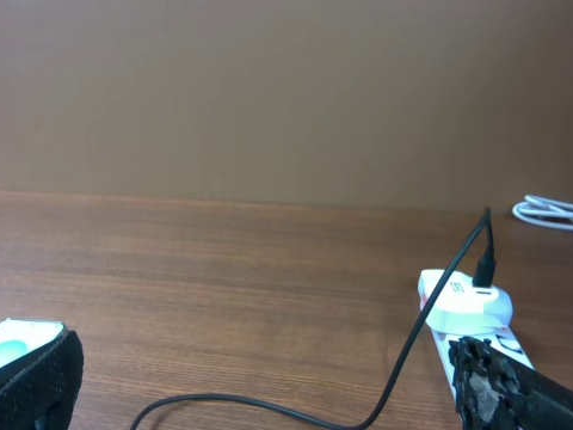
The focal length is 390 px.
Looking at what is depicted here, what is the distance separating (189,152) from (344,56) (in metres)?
0.278

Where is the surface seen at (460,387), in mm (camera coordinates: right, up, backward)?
(42, -42, -95)

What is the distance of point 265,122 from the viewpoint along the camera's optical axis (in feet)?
1.946

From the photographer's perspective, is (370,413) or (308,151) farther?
(308,151)

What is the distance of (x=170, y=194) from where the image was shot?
656mm

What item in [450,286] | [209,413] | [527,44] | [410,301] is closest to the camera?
[209,413]

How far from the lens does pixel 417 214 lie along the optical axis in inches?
24.61

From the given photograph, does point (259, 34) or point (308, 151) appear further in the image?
point (308, 151)

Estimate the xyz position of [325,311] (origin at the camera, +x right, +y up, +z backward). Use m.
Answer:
(0.040, -0.100, -0.404)

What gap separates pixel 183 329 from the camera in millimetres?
371

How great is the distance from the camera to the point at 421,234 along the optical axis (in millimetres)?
566

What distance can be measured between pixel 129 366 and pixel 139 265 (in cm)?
16.3

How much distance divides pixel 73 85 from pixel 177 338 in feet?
1.496

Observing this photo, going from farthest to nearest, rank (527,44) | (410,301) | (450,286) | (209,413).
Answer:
1. (527,44)
2. (410,301)
3. (450,286)
4. (209,413)

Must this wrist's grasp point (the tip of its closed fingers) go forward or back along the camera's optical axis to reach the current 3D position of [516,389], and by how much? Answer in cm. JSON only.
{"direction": "back", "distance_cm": 2.1}

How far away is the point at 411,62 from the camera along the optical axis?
0.545m

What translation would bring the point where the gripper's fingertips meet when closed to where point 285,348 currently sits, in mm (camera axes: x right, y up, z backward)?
(4, -87, -259)

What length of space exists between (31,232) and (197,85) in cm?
32.1

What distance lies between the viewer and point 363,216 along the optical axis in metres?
0.614

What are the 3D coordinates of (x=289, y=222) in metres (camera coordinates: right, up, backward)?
(0.004, -0.012, -0.585)

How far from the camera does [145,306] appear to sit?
0.399m

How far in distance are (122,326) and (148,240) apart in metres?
0.172

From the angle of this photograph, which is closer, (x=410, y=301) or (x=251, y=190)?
(x=410, y=301)

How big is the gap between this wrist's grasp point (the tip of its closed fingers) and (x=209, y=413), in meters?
0.233

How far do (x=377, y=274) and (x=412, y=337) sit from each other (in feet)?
0.383

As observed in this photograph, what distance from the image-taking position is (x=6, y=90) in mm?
598

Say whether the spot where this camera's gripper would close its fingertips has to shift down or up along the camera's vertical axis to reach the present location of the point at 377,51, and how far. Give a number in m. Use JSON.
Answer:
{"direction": "up", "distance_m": 0.261}
